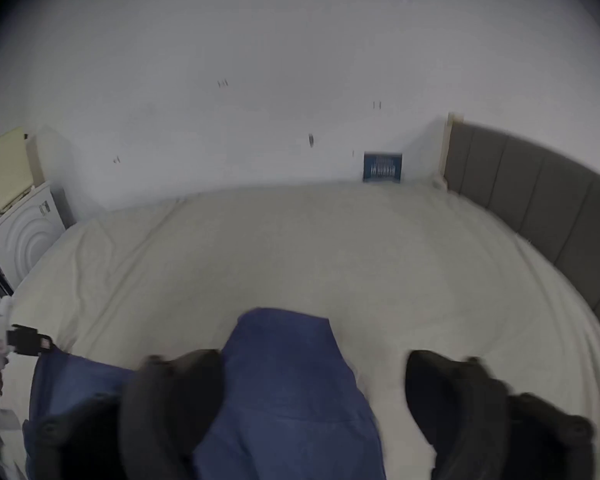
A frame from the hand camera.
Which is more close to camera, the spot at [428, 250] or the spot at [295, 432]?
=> the spot at [295, 432]
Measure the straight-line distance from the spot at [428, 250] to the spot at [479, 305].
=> 171 mm
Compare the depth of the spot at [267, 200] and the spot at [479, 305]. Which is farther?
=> the spot at [267, 200]
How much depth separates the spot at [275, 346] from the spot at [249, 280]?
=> 141 mm
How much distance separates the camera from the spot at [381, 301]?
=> 327 mm
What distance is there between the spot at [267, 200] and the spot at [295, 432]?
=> 662 mm
